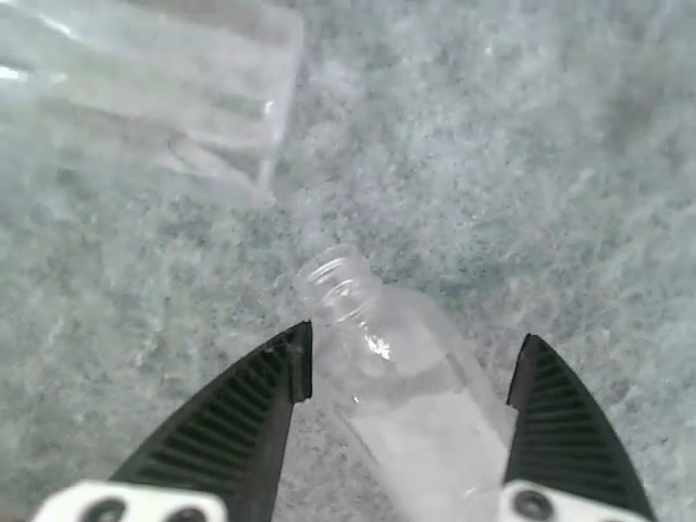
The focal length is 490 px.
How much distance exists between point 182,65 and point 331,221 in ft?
0.180

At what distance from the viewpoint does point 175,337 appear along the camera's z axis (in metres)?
0.146

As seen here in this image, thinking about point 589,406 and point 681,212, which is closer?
point 589,406

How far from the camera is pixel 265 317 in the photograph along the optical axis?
5.79 inches

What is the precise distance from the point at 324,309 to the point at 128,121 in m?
0.071

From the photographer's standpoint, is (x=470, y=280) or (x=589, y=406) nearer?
(x=589, y=406)

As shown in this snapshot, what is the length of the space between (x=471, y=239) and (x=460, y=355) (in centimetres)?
3.6

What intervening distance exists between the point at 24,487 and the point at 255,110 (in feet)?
0.467

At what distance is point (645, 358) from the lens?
16.8 centimetres

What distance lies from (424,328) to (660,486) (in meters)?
0.125

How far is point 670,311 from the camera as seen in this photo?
0.162 meters

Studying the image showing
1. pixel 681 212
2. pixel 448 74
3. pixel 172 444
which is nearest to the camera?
pixel 172 444

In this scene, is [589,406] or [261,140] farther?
[261,140]

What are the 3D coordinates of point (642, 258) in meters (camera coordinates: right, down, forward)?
(0.089, -0.001, 0.154)

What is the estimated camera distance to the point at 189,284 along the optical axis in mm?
141

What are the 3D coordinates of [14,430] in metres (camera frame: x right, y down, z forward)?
(-0.107, 0.052, 0.151)

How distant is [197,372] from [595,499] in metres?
0.114

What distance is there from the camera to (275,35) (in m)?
0.123

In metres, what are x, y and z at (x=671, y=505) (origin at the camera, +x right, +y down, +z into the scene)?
(0.124, 0.096, 0.193)

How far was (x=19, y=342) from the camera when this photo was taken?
142 millimetres

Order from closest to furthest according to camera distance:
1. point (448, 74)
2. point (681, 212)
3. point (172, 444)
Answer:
point (172, 444)
point (448, 74)
point (681, 212)

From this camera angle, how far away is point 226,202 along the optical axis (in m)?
0.135

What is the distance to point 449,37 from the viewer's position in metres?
0.128
